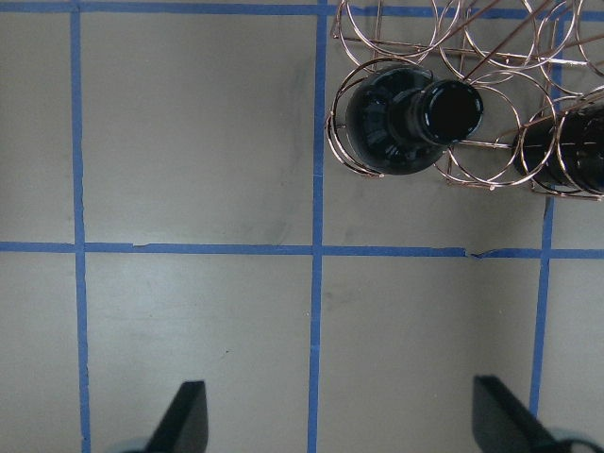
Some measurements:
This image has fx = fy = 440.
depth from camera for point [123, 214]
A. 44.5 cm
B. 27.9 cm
A. 44.5 cm
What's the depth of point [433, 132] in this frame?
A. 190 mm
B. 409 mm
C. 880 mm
A. 190 mm
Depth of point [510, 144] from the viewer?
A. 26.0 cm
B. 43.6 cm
B. 43.6 cm
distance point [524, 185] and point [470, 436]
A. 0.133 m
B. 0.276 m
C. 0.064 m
B. 0.276 m
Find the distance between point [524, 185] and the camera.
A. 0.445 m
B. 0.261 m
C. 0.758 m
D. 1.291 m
A. 0.445 m
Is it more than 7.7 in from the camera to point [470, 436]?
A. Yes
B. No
A. Yes
